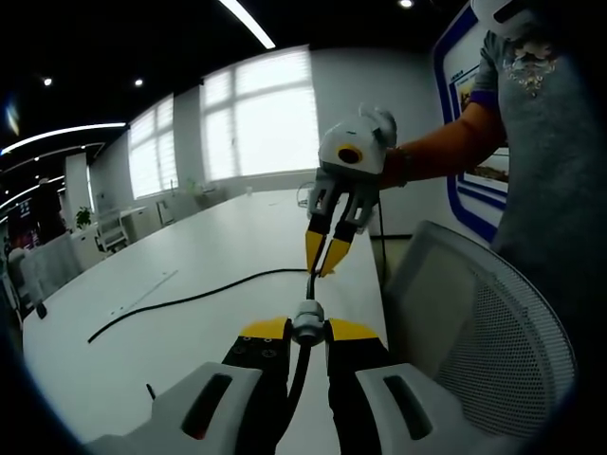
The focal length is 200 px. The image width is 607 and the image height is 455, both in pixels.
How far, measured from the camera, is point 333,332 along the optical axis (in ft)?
0.30

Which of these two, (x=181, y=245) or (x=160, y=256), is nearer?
(x=160, y=256)

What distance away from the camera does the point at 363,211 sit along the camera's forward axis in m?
0.23

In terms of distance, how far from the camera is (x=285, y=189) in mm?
2658

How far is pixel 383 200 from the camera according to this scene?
2.39 metres

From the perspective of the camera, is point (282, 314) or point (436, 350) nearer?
point (436, 350)

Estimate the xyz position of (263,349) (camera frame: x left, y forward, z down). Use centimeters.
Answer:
(1.9, 7.6, 5.3)

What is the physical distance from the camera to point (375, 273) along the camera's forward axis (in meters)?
0.46

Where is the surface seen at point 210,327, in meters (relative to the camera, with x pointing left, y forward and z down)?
(0.183, 0.317, 0.186)

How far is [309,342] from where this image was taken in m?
0.10

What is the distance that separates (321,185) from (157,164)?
14.429 feet

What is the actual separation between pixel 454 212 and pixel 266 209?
206.3 cm

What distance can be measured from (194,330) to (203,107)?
138.64 inches

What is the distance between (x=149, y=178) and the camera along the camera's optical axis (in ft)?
10.83

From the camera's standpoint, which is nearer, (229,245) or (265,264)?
(265,264)

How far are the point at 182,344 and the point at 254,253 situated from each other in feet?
1.30

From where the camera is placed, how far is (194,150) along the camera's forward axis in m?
2.81

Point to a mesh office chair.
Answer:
[484, 323]

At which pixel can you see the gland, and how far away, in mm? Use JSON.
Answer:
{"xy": [305, 323], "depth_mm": 103}
